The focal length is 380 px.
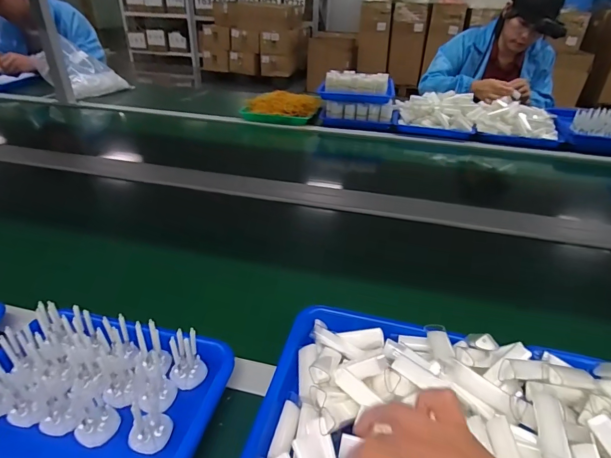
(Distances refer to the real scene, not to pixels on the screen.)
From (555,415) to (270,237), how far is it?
2492 millimetres

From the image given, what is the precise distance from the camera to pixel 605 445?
30.0cm

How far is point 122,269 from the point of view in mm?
2011

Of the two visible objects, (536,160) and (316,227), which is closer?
(536,160)

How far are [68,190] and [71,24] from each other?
73.9 centimetres

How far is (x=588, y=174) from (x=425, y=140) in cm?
53.9

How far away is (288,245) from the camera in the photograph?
2880 millimetres

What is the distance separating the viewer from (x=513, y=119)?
1104mm

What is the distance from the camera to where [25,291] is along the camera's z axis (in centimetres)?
156.0

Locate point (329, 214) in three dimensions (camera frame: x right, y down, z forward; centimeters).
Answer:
(18.2, -10.7, 286.5)

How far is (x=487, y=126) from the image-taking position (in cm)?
111.5

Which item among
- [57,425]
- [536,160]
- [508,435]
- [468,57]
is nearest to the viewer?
[508,435]

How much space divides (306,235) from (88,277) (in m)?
1.485

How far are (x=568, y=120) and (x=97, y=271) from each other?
2.058m

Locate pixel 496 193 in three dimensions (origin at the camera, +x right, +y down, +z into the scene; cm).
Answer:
(84.4, -15.7, 167.5)

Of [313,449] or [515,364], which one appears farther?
[515,364]

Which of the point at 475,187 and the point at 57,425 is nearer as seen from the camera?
the point at 57,425

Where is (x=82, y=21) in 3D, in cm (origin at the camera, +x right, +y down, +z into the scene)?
(-101.2, -94.4, 172.6)

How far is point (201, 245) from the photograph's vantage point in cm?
241.5

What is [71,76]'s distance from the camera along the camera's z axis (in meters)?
1.385

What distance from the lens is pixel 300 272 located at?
291.4 cm

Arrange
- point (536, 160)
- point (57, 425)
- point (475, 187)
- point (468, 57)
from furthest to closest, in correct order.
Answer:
point (475, 187) → point (468, 57) → point (536, 160) → point (57, 425)

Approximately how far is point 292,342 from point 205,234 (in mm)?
2089
